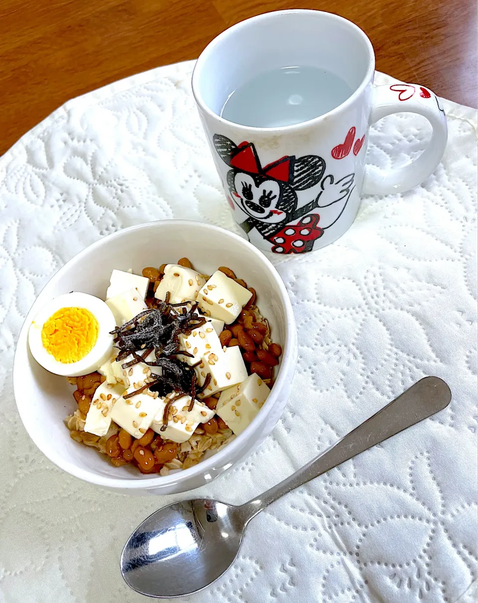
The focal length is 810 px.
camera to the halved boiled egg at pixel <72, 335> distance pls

roughly 367 millimetres

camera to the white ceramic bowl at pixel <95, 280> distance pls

roughly 393 millimetres

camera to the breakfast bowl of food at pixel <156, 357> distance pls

roughly 366 millimetres

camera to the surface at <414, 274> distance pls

roughly 394 millimetres

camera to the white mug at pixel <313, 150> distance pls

roughly 346 millimetres

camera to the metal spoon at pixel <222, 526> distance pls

roughly 350 millimetres

